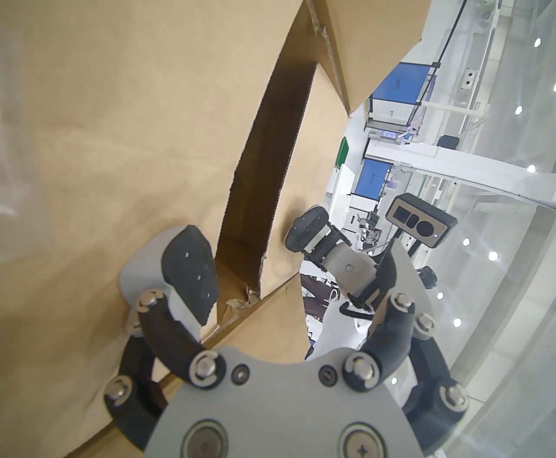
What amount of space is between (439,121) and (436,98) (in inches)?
21.22

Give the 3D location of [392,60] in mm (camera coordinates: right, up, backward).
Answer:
(123, 192, -225)

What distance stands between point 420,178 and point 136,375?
693.4 centimetres

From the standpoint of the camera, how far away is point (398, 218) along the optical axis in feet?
0.795

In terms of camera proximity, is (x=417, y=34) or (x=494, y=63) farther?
(x=494, y=63)

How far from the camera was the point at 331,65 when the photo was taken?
173mm

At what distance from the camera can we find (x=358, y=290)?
0.714 feet

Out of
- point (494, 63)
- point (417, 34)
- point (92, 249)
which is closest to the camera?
point (92, 249)

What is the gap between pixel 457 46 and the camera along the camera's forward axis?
384.2 centimetres

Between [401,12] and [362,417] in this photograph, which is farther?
[401,12]

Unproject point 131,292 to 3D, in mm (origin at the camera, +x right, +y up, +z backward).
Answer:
(-61, -26, -80)

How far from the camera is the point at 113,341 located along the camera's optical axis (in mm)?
88

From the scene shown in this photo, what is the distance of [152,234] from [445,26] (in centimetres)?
357.2

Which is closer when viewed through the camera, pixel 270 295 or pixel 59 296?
pixel 59 296

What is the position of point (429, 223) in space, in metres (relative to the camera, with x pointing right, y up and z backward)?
(0.155, 0.005, -0.219)

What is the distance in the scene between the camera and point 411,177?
18.959 feet

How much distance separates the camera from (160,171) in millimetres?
85

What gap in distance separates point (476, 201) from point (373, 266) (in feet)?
20.968

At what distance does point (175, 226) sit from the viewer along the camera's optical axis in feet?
0.325

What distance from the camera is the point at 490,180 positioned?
389.7cm

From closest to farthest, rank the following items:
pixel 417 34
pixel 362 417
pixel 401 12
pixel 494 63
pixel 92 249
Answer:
pixel 362 417, pixel 92 249, pixel 401 12, pixel 417 34, pixel 494 63

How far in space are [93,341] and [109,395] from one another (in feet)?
0.105

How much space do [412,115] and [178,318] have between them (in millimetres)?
5699
